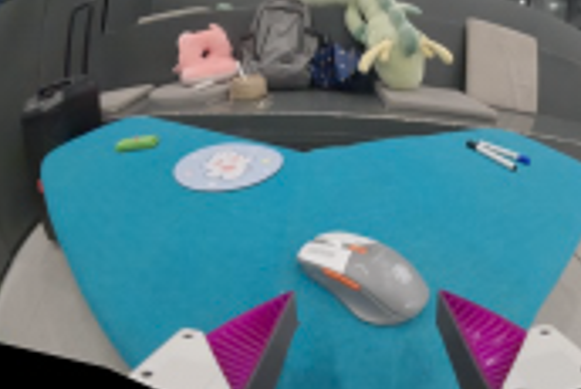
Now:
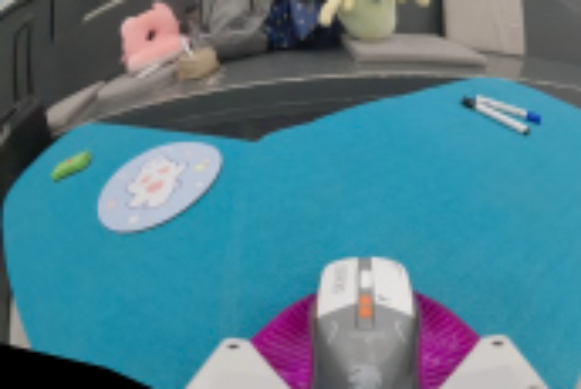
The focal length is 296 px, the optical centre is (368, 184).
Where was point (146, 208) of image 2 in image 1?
[222, 179]
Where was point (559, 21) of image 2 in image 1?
[572, 81]
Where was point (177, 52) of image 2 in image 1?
[230, 74]
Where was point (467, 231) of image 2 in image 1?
[453, 218]
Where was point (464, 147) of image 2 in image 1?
[461, 173]
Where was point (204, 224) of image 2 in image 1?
[272, 193]
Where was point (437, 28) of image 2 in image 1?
[459, 84]
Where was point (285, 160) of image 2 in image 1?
[331, 166]
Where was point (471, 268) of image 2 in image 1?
[451, 236]
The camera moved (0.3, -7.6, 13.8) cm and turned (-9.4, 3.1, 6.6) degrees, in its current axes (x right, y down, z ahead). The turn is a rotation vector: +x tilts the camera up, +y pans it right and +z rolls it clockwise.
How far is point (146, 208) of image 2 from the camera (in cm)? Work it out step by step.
Same point in image 1: (222, 179)
Lens distortion: too large to triangulate
Depth by eye ~ 26.9 cm
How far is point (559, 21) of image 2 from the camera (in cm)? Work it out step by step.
Same point in image 1: (572, 81)
Lens distortion: too large to triangulate
Depth by eye ~ 129.7 cm
